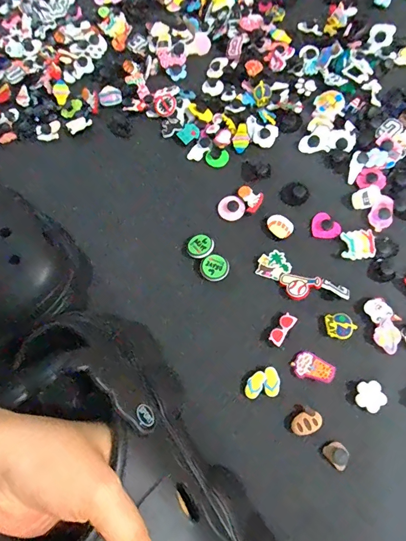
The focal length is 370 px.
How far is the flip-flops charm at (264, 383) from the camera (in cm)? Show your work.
Endpoints: (245, 383), (280, 383)
True span ≈ 3.0 cm
Apparent span = 280 - 245 = 35 px
Distance = focal length · true span / apparent span = 370 · 3.0 / 35 = 31.7 cm
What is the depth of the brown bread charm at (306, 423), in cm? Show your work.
Endpoints: (290, 422), (323, 422)
True span ≈ 2.6 cm
Apparent span = 323 - 290 = 33 px
Distance = focal length · true span / apparent span = 370 · 2.6 / 33 = 29.2 cm
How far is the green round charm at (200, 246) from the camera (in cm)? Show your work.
Endpoints: (186, 246), (214, 246)
True span ≈ 2.7 cm
Apparent span = 214 - 186 = 28 px
Distance = focal length · true span / apparent span = 370 · 2.7 / 28 = 35.7 cm
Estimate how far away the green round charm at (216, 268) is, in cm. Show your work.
Endpoints: (199, 268), (229, 268)
True span ≈ 2.8 cm
Apparent span = 229 - 199 = 30 px
Distance = focal length · true span / apparent span = 370 · 2.8 / 30 = 34.5 cm
